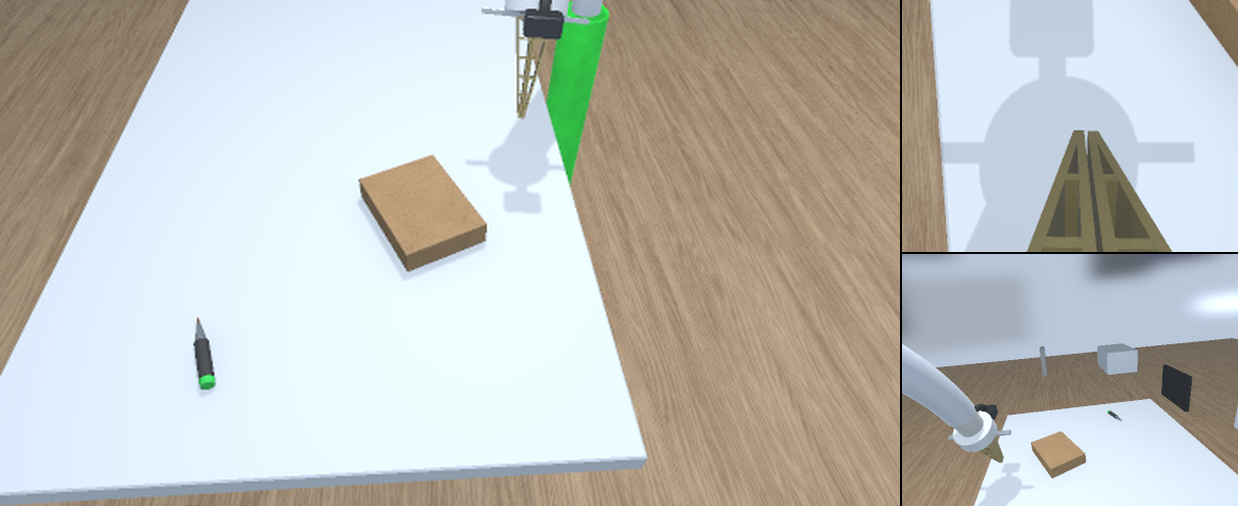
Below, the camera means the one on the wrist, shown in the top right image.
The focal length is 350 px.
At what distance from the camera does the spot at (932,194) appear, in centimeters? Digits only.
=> 80.1
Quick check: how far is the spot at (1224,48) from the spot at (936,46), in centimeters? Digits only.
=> 17.0
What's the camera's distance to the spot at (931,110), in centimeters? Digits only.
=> 80.6
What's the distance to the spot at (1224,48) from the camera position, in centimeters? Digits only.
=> 20.6
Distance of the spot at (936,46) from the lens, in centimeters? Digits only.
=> 19.7
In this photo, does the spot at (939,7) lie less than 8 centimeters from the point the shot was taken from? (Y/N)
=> N
